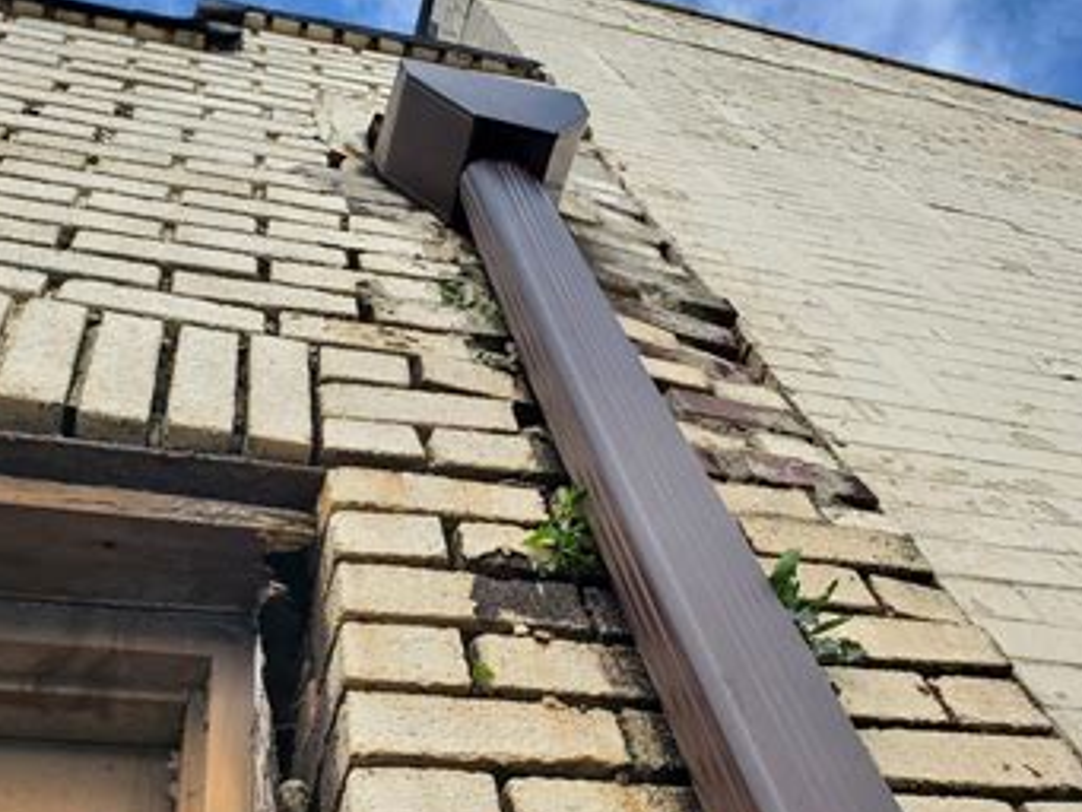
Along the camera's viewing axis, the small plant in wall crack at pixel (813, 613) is 105.0 cm out.
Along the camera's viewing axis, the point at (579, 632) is 99.5 cm out.
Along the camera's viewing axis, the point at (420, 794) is 84.3 cm out.
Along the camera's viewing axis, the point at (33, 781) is 99.0 cm out.
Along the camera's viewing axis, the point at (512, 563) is 103.4 cm out.
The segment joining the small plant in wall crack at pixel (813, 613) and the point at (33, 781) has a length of 57.9 cm.
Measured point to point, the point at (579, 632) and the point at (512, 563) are 7.7 cm apart.
